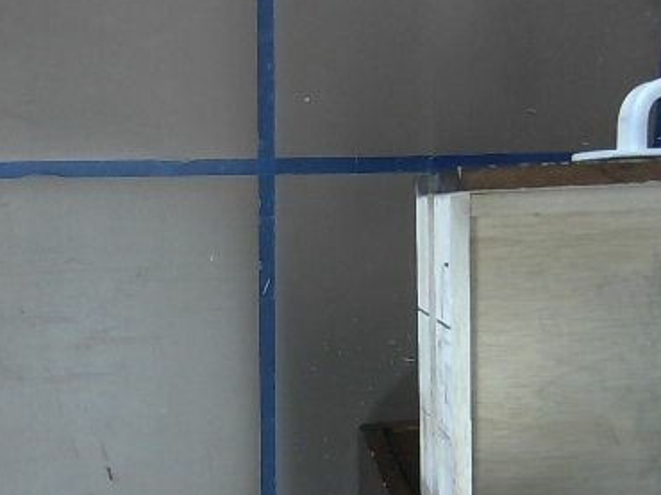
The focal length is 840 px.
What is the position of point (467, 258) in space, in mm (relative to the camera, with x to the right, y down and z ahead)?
(57, 5, 355)

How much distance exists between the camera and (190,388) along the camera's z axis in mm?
514

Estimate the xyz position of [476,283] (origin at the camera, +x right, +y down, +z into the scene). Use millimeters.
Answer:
(69, 17, 403)

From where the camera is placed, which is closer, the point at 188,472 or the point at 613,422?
the point at 613,422

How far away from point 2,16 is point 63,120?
0.065m

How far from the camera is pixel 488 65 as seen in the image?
0.511 m

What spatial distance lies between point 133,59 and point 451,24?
18.6 cm

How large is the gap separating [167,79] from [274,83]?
0.204 feet

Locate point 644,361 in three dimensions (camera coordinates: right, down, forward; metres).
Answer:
(0.151, 0.056, 0.414)

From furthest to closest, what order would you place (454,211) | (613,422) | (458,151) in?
(458,151) > (613,422) > (454,211)

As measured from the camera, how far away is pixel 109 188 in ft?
1.617

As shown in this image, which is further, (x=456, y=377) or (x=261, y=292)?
(x=261, y=292)

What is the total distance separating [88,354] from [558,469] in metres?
0.280

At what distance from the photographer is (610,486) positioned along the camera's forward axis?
1.362 feet

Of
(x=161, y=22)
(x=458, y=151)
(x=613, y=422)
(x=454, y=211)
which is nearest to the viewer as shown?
(x=454, y=211)

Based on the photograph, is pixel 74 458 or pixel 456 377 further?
pixel 74 458

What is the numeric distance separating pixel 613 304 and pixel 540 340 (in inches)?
1.53

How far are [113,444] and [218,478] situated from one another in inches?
2.79

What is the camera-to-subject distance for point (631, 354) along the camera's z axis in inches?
16.26

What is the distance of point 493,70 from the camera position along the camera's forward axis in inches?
20.14

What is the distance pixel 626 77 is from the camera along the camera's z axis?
1.713 feet

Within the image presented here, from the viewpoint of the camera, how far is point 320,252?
0.513 metres

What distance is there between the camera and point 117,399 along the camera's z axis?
1.672 feet
